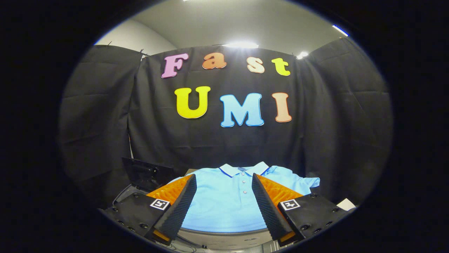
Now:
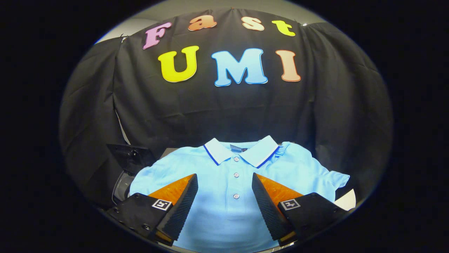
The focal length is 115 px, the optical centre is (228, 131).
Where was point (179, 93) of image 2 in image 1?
[190, 128]
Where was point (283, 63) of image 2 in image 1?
[277, 106]
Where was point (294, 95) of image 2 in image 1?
[286, 132]
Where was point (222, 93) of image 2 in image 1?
[226, 133]
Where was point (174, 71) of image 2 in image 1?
[188, 108]
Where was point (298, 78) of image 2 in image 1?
[289, 118]
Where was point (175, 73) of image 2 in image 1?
[189, 110]
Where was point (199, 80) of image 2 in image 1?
[208, 119]
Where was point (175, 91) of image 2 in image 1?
[187, 125]
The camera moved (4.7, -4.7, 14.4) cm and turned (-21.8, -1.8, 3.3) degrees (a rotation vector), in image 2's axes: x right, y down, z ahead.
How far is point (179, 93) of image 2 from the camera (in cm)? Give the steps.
Match in image 1: (190, 128)
Lens distortion: too large to triangulate
Depth: about 74.8 cm
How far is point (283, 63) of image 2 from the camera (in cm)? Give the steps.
Match in image 1: (277, 106)
Lens distortion: too large to triangulate
Depth: about 59.3 cm
